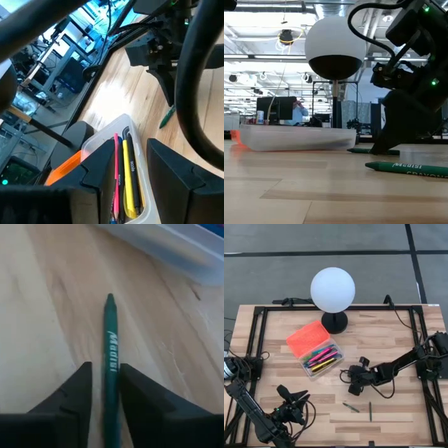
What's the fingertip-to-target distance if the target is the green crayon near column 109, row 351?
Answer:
approximately 0.8 inches
